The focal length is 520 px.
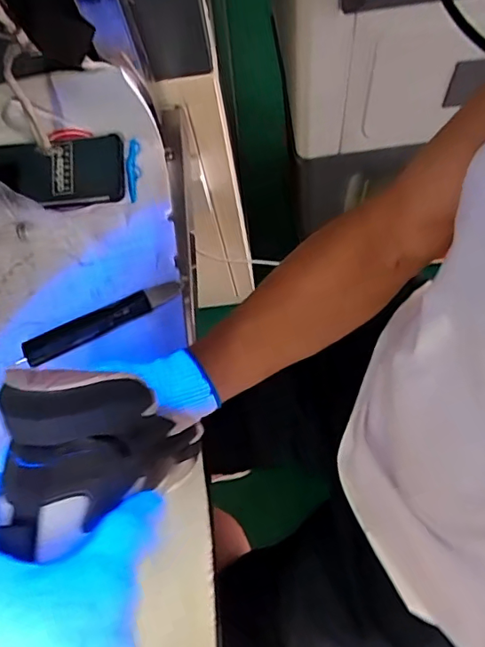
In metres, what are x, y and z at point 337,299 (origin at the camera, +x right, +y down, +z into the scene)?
(0.087, -0.022, 0.467)

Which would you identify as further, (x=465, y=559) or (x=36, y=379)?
(x=465, y=559)

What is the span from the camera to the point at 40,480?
257mm

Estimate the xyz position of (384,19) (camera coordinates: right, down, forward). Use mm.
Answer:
(174, -373, 630)

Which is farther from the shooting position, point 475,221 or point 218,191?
point 218,191

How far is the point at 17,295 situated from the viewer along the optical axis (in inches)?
22.15

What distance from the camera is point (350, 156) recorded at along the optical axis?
0.873 m

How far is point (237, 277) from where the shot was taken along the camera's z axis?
114.6 cm

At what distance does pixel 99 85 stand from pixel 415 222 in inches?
14.58

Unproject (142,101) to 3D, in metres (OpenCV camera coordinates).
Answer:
(-0.108, -0.242, 0.571)

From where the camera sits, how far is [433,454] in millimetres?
414

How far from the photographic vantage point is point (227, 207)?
2.719ft

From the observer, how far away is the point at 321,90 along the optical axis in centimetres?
74.6

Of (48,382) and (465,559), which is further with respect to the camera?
(465,559)

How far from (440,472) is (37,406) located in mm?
311

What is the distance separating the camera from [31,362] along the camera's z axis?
1.716 feet

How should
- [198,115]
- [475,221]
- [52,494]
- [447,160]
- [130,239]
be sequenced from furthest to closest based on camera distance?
[198,115]
[130,239]
[447,160]
[475,221]
[52,494]

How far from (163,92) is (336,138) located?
12.95 inches

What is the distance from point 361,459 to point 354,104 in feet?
1.763

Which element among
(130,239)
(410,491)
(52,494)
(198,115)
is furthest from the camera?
(198,115)

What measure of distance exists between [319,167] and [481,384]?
2.055ft

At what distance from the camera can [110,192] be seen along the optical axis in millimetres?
577

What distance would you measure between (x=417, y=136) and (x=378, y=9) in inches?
10.47
